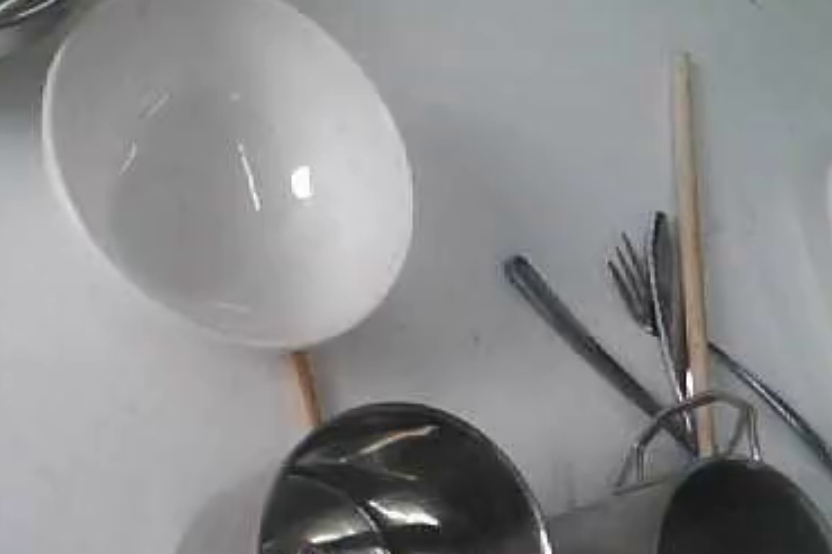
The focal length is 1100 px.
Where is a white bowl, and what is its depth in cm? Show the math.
Position in the image: (223, 149)
Edge pixels: (120, 270), (340, 50)
Size in pixels = √((340 - 120)² + (270 - 50)²) = 311 px
Physical size ≈ 9.9 cm
Distance = focal length · physical size / size in pixels = 1100 · 9.9 / 311 = 35.0 cm
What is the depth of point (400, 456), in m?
0.295
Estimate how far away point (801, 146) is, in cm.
55.0
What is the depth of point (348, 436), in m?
0.284
